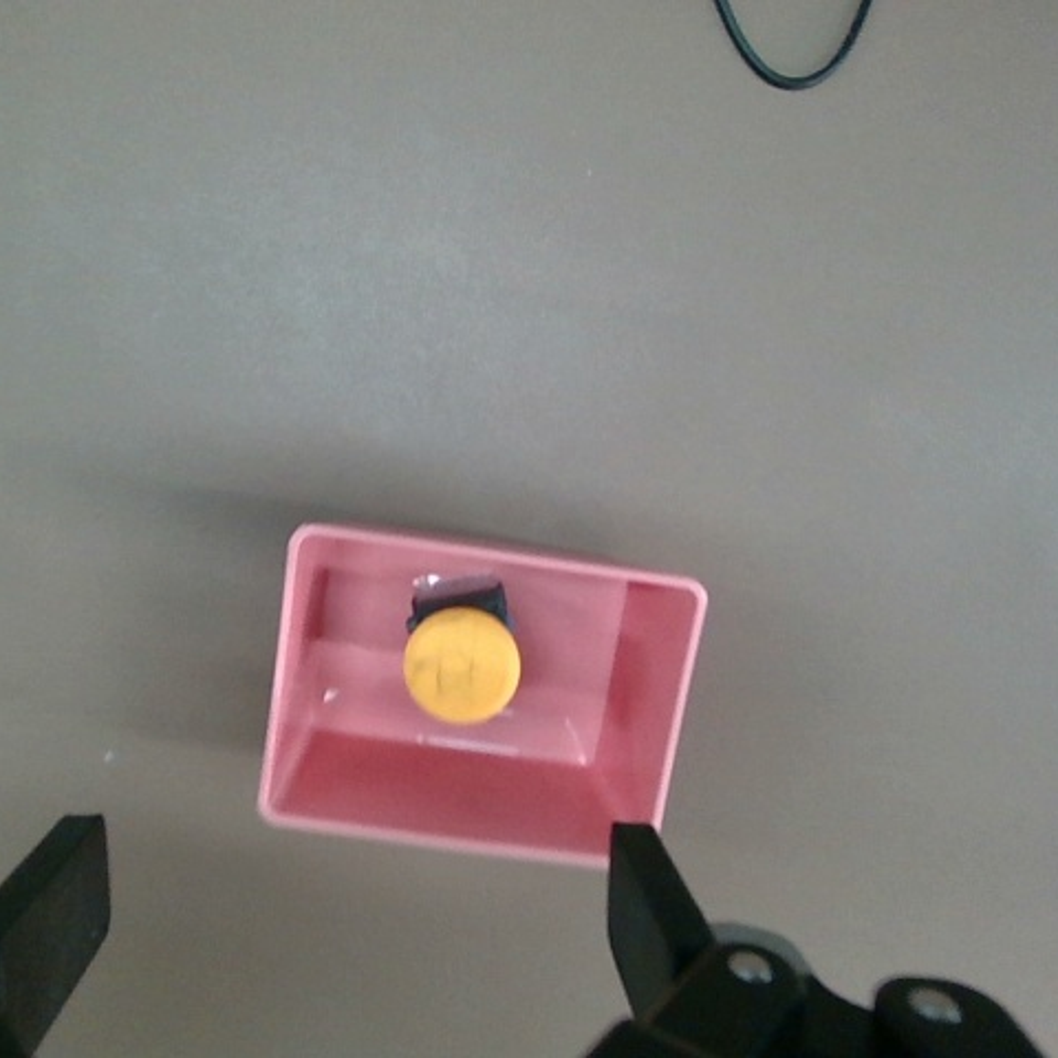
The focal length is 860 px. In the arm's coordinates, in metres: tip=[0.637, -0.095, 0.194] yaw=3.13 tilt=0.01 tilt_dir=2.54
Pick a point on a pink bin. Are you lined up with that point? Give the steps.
Pink bin: pixel (532, 783)
Going straight down, the gripper lands at: (386, 616)
Gap right in the image ≈ 0.059 m
Gap up in the image ≈ -0.068 m
Image right, in the arm's axes = (cos(yaw), sin(yaw)) = (cos(3.13), sin(3.13)) = (-1.000, 0.012)
Image up, in the arm's axes = (-sin(yaw), cos(yaw)) = (-0.012, -1.000)
Move = gap right × image right + gap up × image up = 0.059 × (-1.000, 0.012) + (-0.068) × (-0.012, -1.000) = (-0.058, 0.069) m
Target = tip + move = (0.637, -0.095) + (-0.058, 0.069) = (0.579, -0.026) m
Distance to move = √((-0.058)² + 0.069²) = 0.090 m
Lined up (within 0.02 m)? 0.090 ≥ 0.02, so no
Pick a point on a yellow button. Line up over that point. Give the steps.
Yellow button: pixel (463, 655)
Going straight down, the gripper lands at: (386, 616)
Gap right in the image ≈ 0.027 m
Gap up in the image ≈ 0.004 m
Image right, in the arm's axes = (cos(yaw), sin(yaw)) = (cos(3.13), sin(3.13)) = (-1.000, 0.012)
Image up, in the arm's axes = (-sin(yaw), cos(yaw)) = (-0.012, -1.000)
Move = gap right × image right + gap up × image up = 0.027 × (-1.000, 0.012) + 0.004 × (-0.012, -1.000) = (-0.027, -0.004) m
Target = tip + move = (0.637, -0.095) + (-0.027, -0.004) = (0.610, -0.099) m
Distance to move = √((-0.027)² + (-0.004)²) = 0.027 m
Lined up before the move (within 0.02 m)? 0.027 ≥ 0.02, so no
